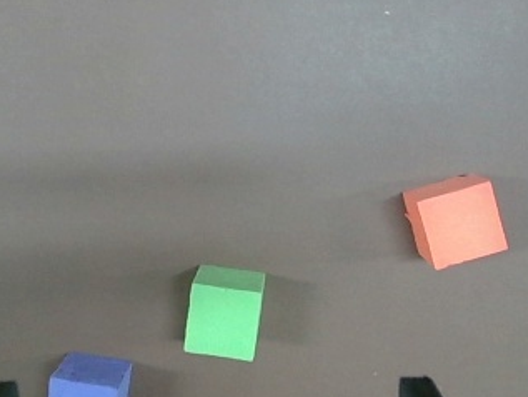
**Question:** Suppose the blue block seen at column 89, row 384 stays put and the green cube seen at column 225, row 296 gets nudged away from it. Seen from the camera, does the green cube seen at column 225, row 296 slide left or right?
(1) left
(2) right
**Answer:** 2

**Question:** For a person facing the camera, which one is on their right, the green cube seen at column 225, row 296 or the orange cube seen at column 455, row 217?
(1) the orange cube
(2) the green cube
**Answer:** 2

**Question:** If I put my fingers on the left side of the orange cube seen at column 455, row 217, from the camera's view, are they between the orange cube seen at column 455, row 217 and the blue block seen at column 89, row 384?
(1) yes
(2) no
**Answer:** 1

**Question:** If the image is covered over from the bottom upward, is the green cube seen at column 225, row 296 hidden before the orange cube seen at column 455, row 217?
(1) yes
(2) no
**Answer:** 1

